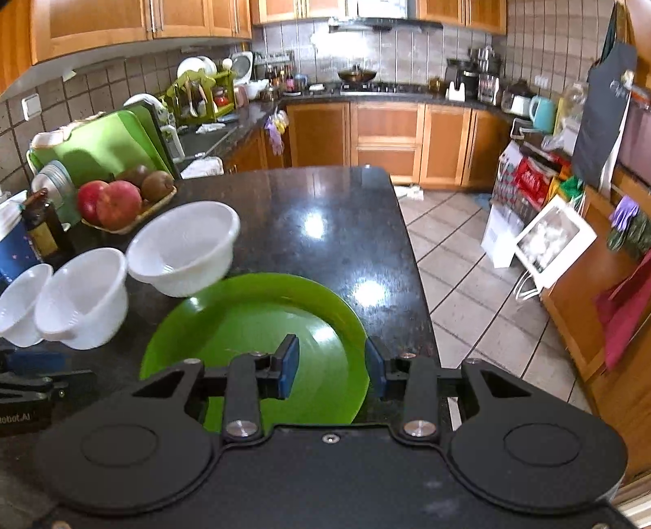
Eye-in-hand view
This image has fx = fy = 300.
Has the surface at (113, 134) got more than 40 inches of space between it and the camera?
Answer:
no
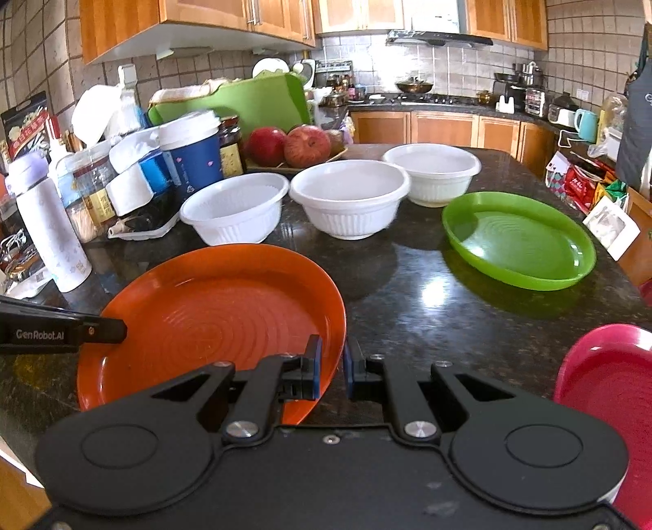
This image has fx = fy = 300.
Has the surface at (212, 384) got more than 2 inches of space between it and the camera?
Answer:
yes
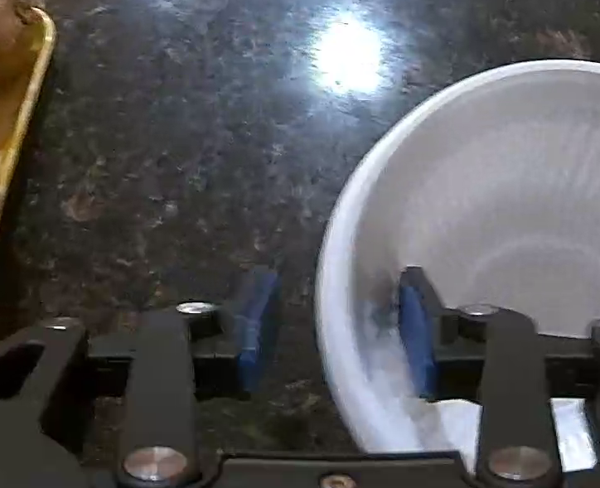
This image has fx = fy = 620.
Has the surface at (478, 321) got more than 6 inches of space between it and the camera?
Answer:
no
